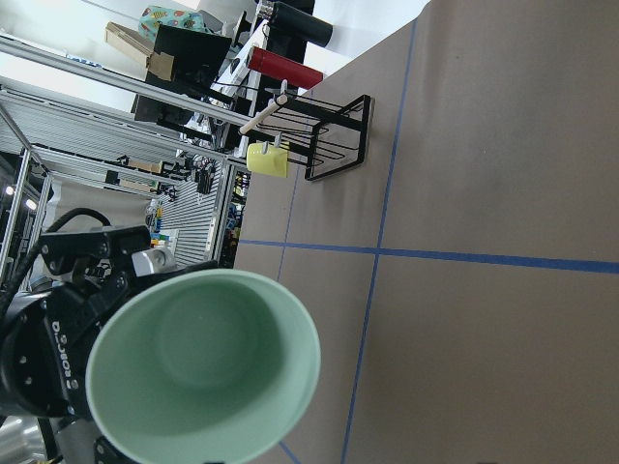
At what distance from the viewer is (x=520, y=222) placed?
19.03 inches

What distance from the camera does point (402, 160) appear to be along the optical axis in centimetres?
70.7

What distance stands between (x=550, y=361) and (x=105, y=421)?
0.396m

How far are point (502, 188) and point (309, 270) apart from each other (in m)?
0.487

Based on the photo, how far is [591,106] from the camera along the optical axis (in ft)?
1.425

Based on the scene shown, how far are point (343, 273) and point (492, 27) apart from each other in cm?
44.6

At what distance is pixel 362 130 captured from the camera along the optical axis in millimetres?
827

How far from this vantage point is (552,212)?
1.481 feet

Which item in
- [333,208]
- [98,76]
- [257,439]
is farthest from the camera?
[98,76]

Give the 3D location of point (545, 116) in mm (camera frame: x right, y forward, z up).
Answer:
(254, 482, 123)

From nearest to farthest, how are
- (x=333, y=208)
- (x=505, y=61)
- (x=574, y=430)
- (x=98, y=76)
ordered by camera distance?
(x=574, y=430) < (x=505, y=61) < (x=333, y=208) < (x=98, y=76)

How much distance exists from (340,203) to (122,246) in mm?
650

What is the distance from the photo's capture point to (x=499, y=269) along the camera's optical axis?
497 millimetres

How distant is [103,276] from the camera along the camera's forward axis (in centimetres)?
26.3

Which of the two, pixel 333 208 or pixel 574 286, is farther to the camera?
pixel 333 208

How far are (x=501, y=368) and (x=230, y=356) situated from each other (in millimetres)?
337

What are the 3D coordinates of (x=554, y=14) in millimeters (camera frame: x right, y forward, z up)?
(273, 494, 241)

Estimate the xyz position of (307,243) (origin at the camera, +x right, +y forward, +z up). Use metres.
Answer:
(-0.006, 0.970, -0.028)

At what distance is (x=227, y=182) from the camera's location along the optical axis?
194.5 centimetres

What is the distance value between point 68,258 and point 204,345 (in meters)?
0.094

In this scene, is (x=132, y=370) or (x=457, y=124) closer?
(x=132, y=370)

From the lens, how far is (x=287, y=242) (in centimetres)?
106.9

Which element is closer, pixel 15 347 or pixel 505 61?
pixel 15 347
